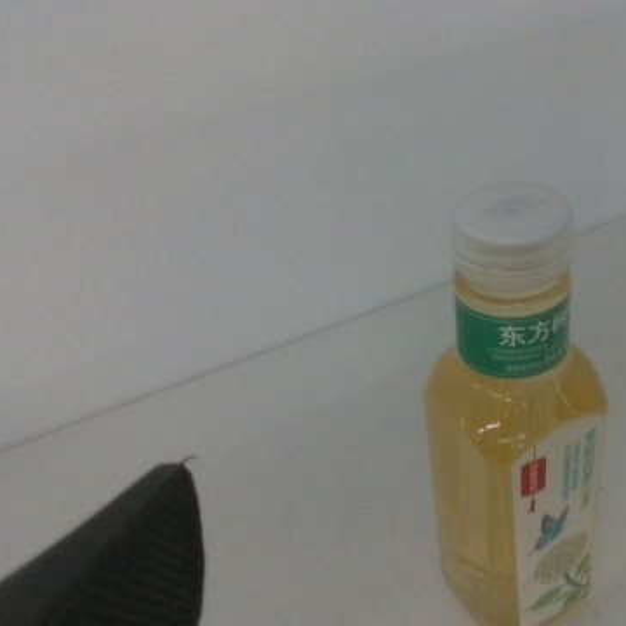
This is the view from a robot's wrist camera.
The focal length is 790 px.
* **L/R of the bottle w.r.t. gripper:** Right
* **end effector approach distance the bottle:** 147 mm
